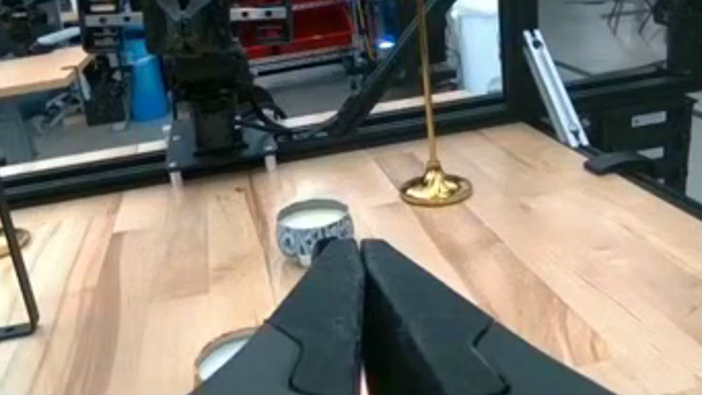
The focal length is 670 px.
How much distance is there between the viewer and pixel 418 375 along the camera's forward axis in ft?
0.23

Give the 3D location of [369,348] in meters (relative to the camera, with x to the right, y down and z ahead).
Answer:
(0.002, 0.020, 0.090)

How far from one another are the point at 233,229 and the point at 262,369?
556mm

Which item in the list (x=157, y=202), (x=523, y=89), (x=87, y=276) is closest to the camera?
(x=87, y=276)

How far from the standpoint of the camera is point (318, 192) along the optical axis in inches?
26.42

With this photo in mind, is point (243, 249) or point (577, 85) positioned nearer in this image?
point (243, 249)

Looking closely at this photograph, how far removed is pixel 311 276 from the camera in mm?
89

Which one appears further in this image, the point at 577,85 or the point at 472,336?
the point at 577,85

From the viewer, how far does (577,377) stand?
0.07 m

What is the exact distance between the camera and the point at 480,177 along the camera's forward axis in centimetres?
66.2

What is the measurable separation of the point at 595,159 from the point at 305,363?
2.095 ft

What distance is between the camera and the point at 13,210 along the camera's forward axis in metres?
0.72

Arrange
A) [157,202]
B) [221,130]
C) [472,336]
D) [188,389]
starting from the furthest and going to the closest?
[221,130], [157,202], [188,389], [472,336]

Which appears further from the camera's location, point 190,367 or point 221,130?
point 221,130

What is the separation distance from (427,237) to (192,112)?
1.066 ft

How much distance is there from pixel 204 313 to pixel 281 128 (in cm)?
35.0

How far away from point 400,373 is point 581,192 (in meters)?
0.56

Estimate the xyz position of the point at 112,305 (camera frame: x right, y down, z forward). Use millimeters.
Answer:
(-184, 83, 503)

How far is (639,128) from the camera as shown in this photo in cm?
83.2

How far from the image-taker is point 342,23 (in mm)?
4739

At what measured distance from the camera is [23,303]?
482 mm

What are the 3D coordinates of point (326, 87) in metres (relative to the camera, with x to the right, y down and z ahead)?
(-0.176, -0.744, 4.456)

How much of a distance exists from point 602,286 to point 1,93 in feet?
6.17
